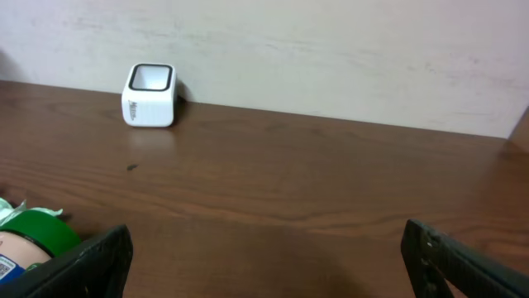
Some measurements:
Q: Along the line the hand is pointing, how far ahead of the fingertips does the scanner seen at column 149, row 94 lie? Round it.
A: Around 0.38 metres.
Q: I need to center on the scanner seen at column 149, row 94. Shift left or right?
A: Left.
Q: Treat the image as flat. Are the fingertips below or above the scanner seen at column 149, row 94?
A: Below.
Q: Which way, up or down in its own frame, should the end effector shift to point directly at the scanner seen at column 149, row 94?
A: Down.
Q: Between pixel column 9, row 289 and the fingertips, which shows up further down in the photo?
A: Pixel column 9, row 289.
